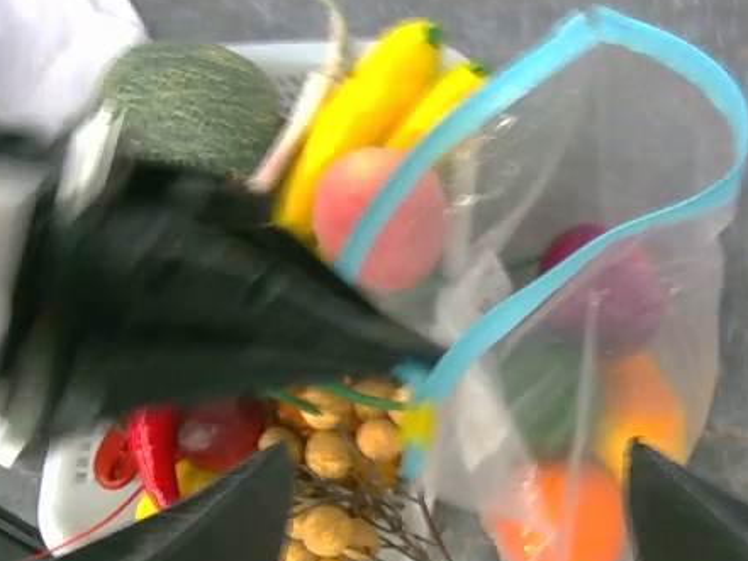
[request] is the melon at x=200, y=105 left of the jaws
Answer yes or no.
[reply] yes
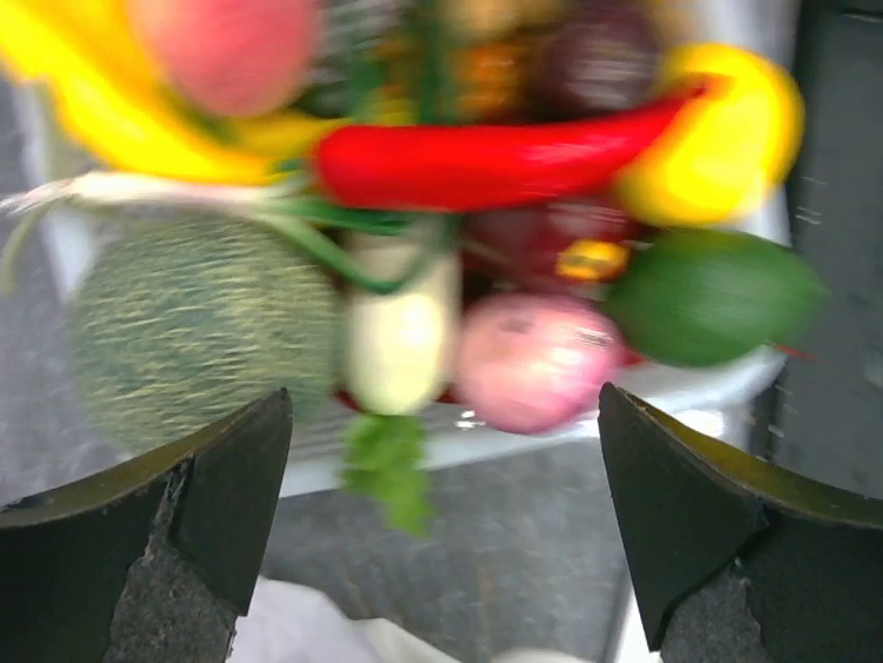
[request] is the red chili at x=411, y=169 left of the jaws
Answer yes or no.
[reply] yes
